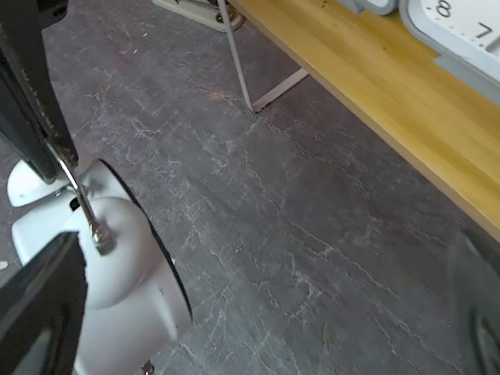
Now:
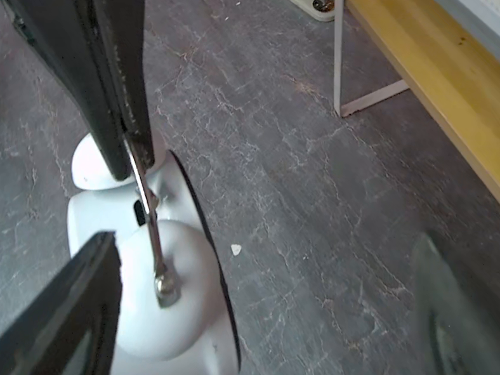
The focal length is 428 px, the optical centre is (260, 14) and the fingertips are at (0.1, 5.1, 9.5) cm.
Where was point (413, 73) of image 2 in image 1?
[292, 45]
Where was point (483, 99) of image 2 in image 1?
[345, 46]
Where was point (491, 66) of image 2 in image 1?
[350, 18]
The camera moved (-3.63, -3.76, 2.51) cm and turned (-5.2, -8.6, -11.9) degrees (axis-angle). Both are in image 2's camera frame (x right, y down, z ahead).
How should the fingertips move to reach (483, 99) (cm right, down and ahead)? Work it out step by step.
Match in image 1: (345, 46)
Lens distortion: small
With the camera's turn undone = (345, 46) rotated by (5.2, 8.6, 11.9) degrees = (409, 32)
Shift in x = 409 − 483 = -74 px
Pixels from centre = 409 − 260 = 149 px
Depth = (focal length × move right − pixels from centre × move ahead) ÷ shift = (428 × (-3.63) − 149 × 2.51) ÷ (-74) = (-1553.64 − 373.99) ÷ (-74) = -1927.63 ÷ (-74) = 26.0 cm
Right of the camera ≈ 13.6 cm
Down from the camera ≈ 4.9 cm
From the fingertips = (right, down, depth) − fingertips = (13.6, 4.9, 26.0) − (0.1, 5.1, 9.5) = (13.5, -0.2, 16.5) cm
Between the fingers? no
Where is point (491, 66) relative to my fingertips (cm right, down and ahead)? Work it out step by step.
Match in image 1: (350, 18)
Lens distortion: small
With the camera's turn undone = (350, 18) rotated by (5.2, 8.6, 11.9) degrees = (421, 5)
Shift in x = 421 − 491 = -70 px
Pixels from centre = 421 − 260 = 161 px
Depth = (focal length × move right − pixels from centre × move ahead) ÷ shift = (428 × (-3.63) − 161 × 2.51) ÷ (-70) = (-1553.64 − 404.11) ÷ (-70) = -1957.75 ÷ (-70) = 28.0 cm
Right of the camera ≈ 15.2 cm
Down from the camera ≈ 3.2 cm
From the fingertips = (right, down, depth) − fingertips = (15.2, 3.2, 28.0) − (0.1, 5.1, 9.5) = (15.1, -1.9, 18.5) cm
Between the fingers? no
